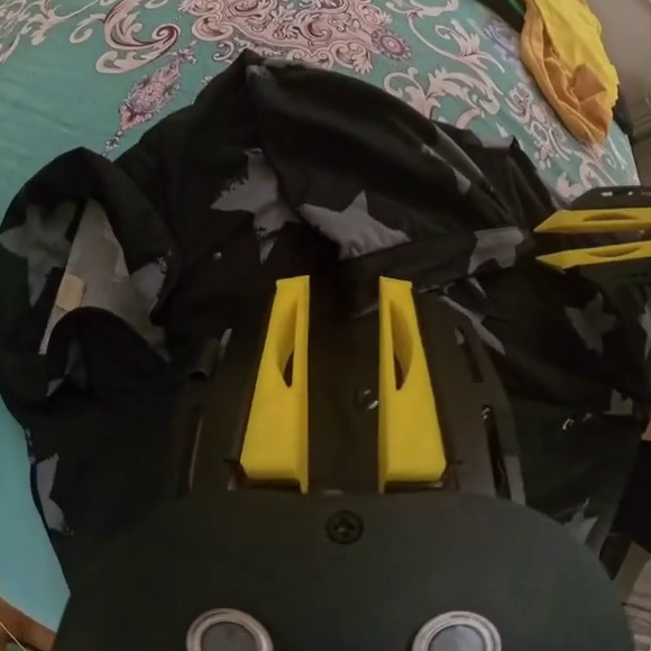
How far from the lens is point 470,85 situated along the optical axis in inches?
10.42

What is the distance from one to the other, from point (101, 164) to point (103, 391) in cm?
13.4

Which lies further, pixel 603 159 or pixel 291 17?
pixel 603 159

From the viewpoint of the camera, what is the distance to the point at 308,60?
21.8cm

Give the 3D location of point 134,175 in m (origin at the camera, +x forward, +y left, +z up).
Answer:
(0.172, 0.129, 0.093)

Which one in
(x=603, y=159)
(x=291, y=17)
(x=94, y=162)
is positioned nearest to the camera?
(x=94, y=162)

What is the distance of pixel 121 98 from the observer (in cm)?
18.0

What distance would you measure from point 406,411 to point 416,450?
0.035ft

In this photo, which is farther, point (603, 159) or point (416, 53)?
point (603, 159)

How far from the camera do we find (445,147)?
211 millimetres

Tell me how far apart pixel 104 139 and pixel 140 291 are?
0.439 feet

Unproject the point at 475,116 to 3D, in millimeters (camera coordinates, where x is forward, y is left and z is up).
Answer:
(261, -157, 217)

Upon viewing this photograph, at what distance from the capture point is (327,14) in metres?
0.22

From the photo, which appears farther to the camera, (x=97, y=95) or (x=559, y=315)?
(x=559, y=315)

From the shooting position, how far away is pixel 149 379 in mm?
160

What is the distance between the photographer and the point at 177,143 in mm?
178

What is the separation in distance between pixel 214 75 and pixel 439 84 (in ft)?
0.73

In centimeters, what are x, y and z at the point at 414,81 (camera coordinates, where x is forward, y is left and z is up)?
(24.4, -8.6, 23.9)

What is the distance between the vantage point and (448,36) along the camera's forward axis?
26.6cm

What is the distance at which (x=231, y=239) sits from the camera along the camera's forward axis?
0.19 meters

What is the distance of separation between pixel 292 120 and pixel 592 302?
33.1cm

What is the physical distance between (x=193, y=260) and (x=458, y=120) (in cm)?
27.9

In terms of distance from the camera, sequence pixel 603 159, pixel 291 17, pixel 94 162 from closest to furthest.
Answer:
pixel 94 162, pixel 291 17, pixel 603 159
